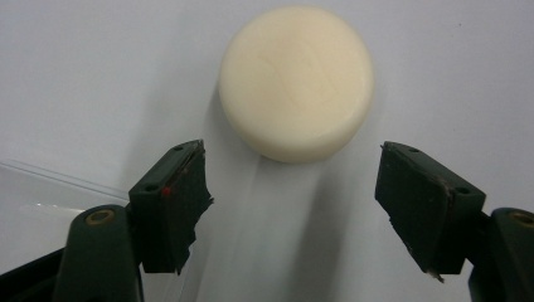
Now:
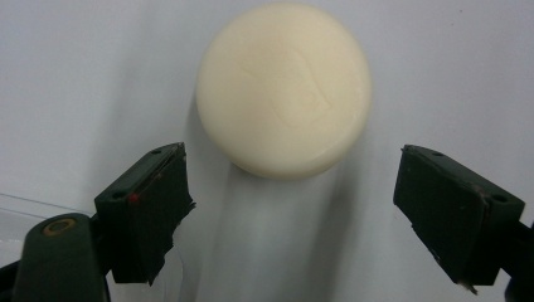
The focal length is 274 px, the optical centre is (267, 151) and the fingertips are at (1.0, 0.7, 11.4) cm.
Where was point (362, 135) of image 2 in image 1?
[363, 121]
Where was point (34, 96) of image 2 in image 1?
[77, 84]
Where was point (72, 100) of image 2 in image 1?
[109, 89]
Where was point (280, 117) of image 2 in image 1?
[292, 99]
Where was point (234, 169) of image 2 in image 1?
[249, 156]
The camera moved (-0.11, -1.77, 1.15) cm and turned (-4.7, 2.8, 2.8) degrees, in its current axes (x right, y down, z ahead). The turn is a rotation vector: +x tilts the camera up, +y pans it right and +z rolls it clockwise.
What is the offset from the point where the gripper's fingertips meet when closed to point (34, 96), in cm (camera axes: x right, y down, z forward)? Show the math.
Same point in image 1: (77, 84)
Lens distortion: small
With the camera's turn undone = (77, 84) rotated by (4.7, -2.8, -2.8) degrees = (48, 67)
Parallax in y = 67 - 96 = -29 px
Pixels from centre = 67 - 151 = -84 px
Depth = (focal length * move down - pixels from centre * move ahead) / parallax = (274 * (-1.77) - (-84) * 1.15) / (-29) = (-484.98 - (-96.6)) / (-29) = -388.38 / (-29) = 13.4 cm
Right of the camera = (x - centre x) * depth / focal length = (34 - 267) * 13.4 / 274 = -11.4 cm
Down from the camera = (y - centre y) * depth / focal length = (96 - 151) * 13.4 / 274 = -2.7 cm
Offset = (right, down, depth) - fingertips = (-11.4, -2.7, 13.4) - (1.0, 0.7, 11.4) = (-12.4, -3.4, 2.0) cm
Would closing now pinch that exact spot? no
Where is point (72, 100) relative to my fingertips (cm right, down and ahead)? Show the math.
Same point in image 1: (109, 89)
Lens distortion: small
With the camera's turn undone = (109, 89) rotated by (4.7, -2.8, -2.8) degrees = (83, 71)
Parallax in y = 71 - 100 = -29 px
Pixels from centre = 71 - 151 = -80 px
Depth = (focal length * move down - pixels from centre * move ahead) / parallax = (274 * (-1.77) - (-80) * 1.15) / (-29) = (-484.98 - (-92)) / (-29) = -392.98 / (-29) = 13.6 cm
Right of the camera = (x - centre x) * depth / focal length = (72 - 267) * 13.6 / 274 = -9.7 cm
Down from the camera = (y - centre y) * depth / focal length = (100 - 151) * 13.6 / 274 = -2.5 cm
Offset = (right, down, depth) - fingertips = (-9.7, -2.5, 13.6) - (1.0, 0.7, 11.4) = (-10.7, -3.2, 2.2) cm
Would closing now pinch that exact spot? no
